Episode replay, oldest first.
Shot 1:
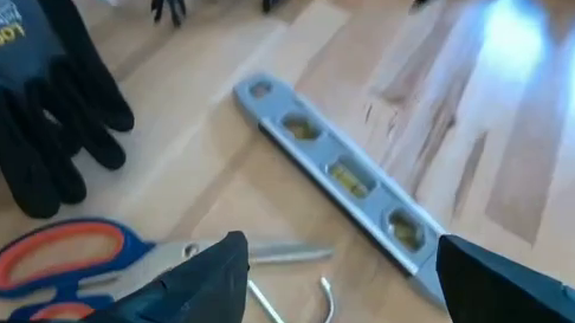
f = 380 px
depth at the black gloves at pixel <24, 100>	8.2 in.
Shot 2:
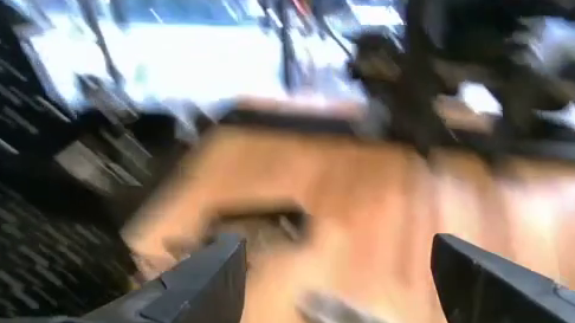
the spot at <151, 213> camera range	23.7 in.
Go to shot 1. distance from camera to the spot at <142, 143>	11.1 in.
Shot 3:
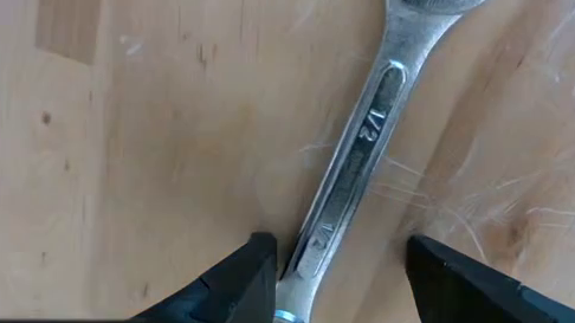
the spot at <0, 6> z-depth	3.5 in.
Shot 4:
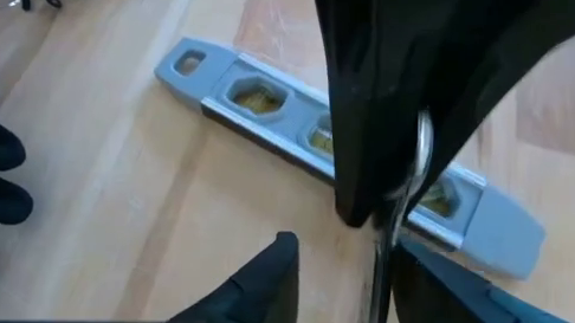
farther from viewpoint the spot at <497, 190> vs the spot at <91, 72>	The spot at <91, 72>.
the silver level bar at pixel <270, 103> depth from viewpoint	8.5 in.
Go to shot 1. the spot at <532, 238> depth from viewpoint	11.1 in.
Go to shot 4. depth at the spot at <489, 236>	7.3 in.
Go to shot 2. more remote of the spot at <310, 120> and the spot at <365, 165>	The spot at <310, 120>.
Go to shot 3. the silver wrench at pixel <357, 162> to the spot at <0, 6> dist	3.5 in.
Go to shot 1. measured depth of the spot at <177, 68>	12.6 in.
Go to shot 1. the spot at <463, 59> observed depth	14.5 in.
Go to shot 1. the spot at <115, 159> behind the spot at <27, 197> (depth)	2.1 in.
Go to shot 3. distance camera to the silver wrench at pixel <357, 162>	3.6 in.
